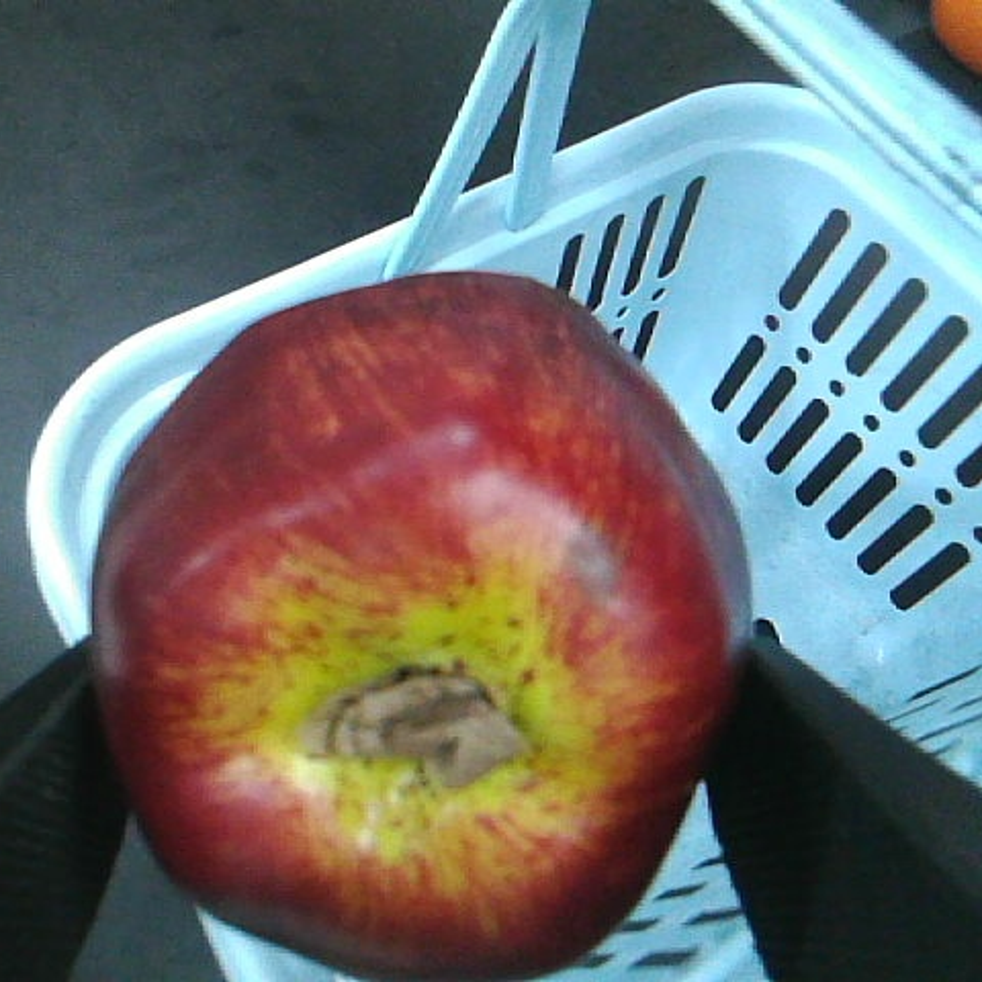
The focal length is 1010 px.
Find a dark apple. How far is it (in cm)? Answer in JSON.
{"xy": [422, 577], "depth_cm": 9.0}
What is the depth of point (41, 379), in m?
0.465
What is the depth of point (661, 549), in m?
0.095
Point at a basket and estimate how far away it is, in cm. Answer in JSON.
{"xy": [850, 307], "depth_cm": 35.0}
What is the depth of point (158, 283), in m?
0.509
